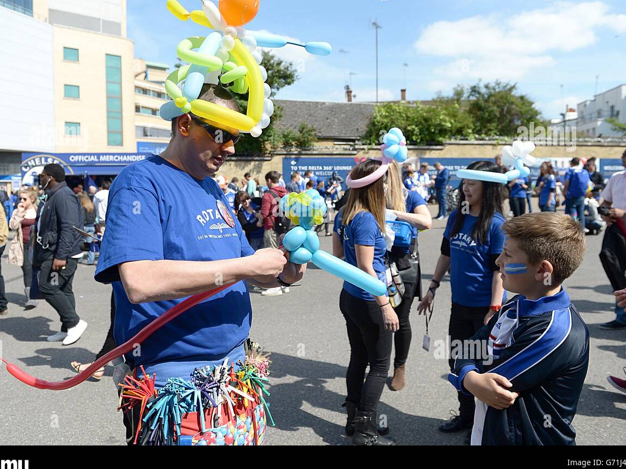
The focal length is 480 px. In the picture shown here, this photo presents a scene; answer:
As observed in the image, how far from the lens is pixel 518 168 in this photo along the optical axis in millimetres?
4139

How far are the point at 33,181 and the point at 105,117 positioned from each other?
25.3m

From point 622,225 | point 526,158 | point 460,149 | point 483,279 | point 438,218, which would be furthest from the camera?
point 460,149

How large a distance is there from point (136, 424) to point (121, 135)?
4396cm

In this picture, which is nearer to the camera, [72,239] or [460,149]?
[72,239]

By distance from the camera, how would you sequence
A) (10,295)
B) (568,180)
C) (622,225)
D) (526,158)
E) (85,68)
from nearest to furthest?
(526,158), (622,225), (10,295), (568,180), (85,68)

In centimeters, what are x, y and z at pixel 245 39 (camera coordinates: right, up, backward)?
(-26, 74, -182)

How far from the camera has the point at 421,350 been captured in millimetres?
5113

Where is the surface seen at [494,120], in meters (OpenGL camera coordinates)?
(13.67, 8.64, -36.56)

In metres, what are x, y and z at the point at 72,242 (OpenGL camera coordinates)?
(-2.80, -0.09, -5.53)

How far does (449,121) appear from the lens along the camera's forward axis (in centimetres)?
3087

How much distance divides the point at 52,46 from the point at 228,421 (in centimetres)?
4507

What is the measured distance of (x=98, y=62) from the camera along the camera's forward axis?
1573 inches

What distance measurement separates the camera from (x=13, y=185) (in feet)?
71.3

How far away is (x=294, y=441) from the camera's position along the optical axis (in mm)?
3363

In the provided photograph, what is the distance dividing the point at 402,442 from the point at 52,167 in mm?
4858

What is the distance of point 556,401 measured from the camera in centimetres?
186

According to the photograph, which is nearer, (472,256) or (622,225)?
(472,256)

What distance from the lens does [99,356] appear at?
458 centimetres

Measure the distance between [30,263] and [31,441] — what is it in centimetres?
436

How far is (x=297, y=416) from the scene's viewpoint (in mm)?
3744
